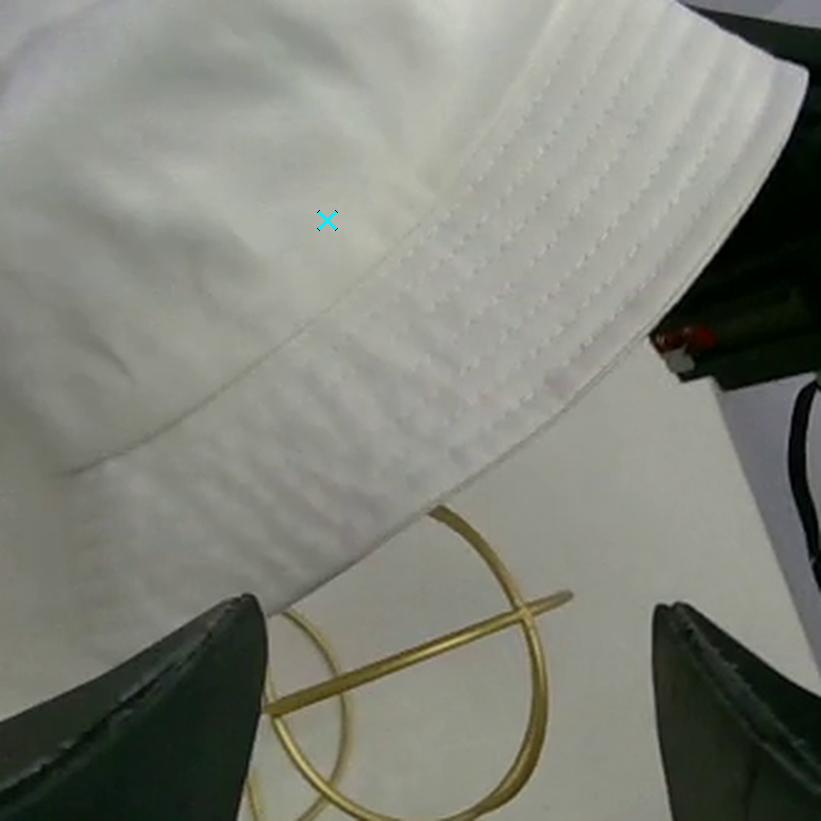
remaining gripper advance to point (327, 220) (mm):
82
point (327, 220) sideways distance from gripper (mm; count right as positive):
-29
